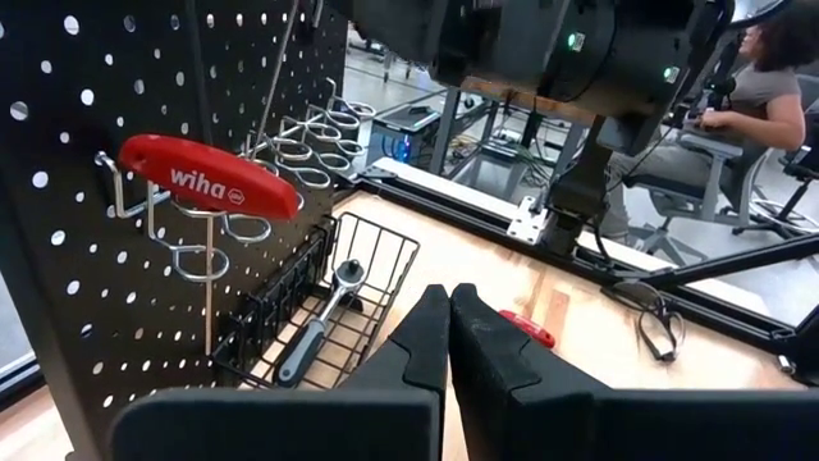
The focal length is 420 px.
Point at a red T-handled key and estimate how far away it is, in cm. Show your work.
Pixel: (195, 170)
Endpoints: (124, 144), (296, 212)
Size in pixels = sqrt((296 - 124)**2 + (212 - 144)**2) = 185 px
Physical size ~ 7.4 cm
Distance = focal length * physical size / size in pixels = 420 * 7.4 / 185 = 16.8 cm
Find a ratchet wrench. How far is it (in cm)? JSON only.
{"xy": [300, 352], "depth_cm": 37.9}
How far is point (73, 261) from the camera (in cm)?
17.1
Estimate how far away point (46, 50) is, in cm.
14.1
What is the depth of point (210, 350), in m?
0.298
